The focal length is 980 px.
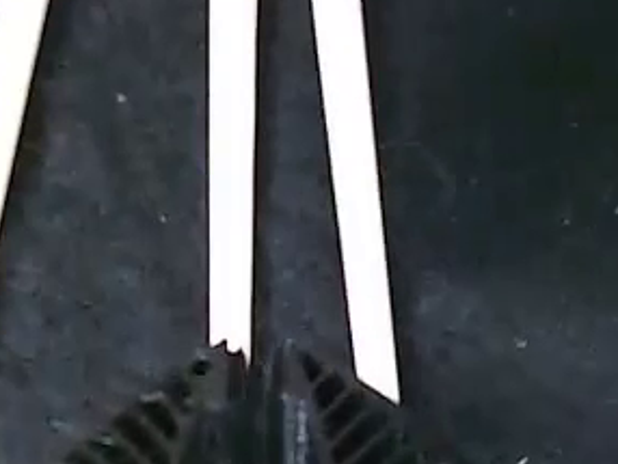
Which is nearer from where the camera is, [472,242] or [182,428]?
[182,428]

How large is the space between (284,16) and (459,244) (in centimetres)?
4.0

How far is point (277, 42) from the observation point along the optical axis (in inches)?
5.01

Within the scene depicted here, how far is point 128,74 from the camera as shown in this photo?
0.130 metres

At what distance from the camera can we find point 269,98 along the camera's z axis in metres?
0.130

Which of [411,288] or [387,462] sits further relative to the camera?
[411,288]

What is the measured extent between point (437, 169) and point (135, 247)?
44 mm

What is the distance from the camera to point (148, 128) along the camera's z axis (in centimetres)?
13.2

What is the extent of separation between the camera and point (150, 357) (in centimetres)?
14.7

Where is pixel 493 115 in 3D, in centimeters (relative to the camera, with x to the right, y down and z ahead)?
(2.4, -1.5, 13.0)

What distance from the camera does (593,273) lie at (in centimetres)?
13.9

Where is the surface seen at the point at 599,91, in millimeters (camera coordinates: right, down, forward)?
(38, -18, 128)

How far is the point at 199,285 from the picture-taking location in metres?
0.142

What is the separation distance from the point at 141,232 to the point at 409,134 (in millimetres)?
40

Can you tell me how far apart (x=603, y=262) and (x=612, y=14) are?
0.114 feet

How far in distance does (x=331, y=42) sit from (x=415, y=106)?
14 mm

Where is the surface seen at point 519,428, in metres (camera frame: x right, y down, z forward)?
(0.032, 0.030, 0.150)

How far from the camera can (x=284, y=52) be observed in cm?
12.8

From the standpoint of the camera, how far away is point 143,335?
146 mm

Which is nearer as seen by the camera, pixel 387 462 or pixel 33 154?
pixel 387 462
